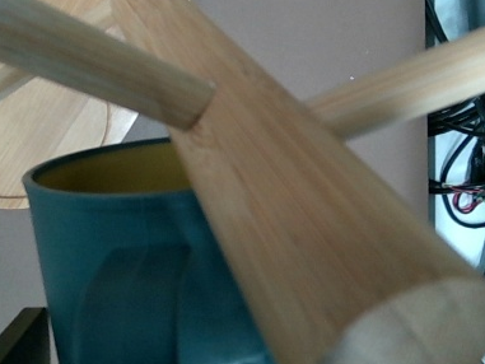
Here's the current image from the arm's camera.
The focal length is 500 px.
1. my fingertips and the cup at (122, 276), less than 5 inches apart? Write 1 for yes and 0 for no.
1
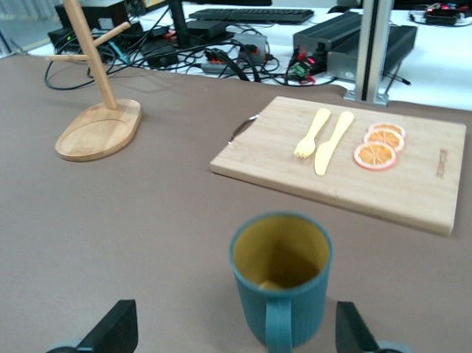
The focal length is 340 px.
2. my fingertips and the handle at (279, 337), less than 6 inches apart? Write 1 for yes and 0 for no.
1
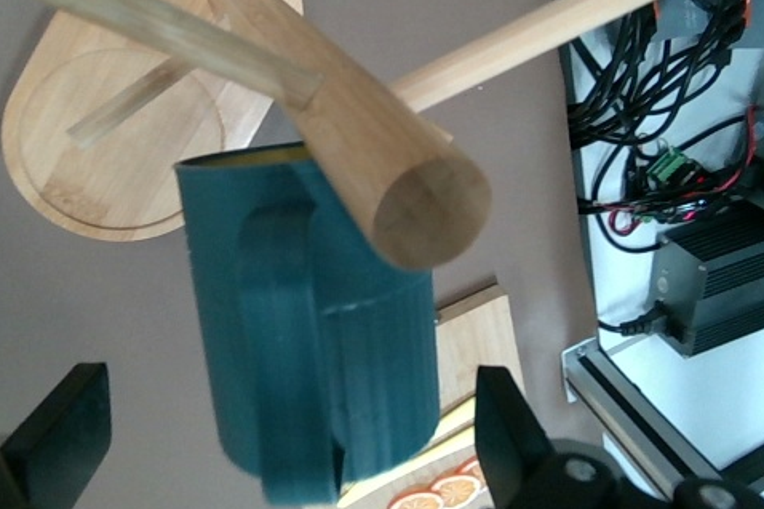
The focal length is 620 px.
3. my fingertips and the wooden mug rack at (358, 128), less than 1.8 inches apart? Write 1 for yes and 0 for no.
0
